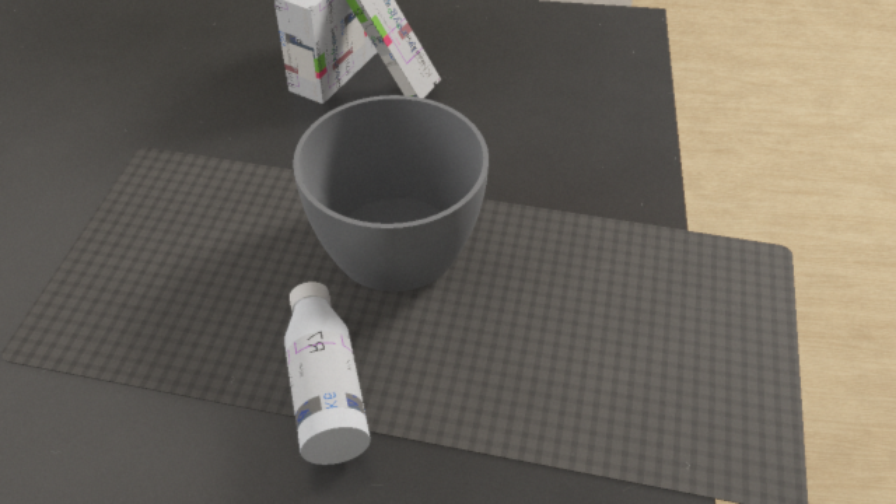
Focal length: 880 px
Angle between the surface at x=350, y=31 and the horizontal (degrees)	90
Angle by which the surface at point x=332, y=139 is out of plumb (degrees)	6
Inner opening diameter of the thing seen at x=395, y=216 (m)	0.141
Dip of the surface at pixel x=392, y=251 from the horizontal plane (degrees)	83
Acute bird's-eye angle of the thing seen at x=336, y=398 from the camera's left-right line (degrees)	76
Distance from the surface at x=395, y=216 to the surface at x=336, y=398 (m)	0.216
